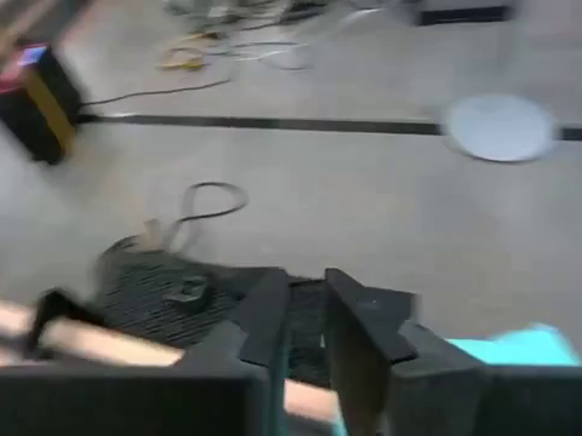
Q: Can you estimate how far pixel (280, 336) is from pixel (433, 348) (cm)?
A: Approx. 2.7 centimeters.
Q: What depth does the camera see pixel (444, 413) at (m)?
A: Approx. 0.047 meters.
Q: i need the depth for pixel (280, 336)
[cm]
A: Approx. 7.5 centimeters.
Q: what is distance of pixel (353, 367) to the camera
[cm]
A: Approx. 7.7 centimeters.
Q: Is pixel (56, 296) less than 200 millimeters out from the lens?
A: No.
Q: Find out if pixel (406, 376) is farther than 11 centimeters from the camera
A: No.
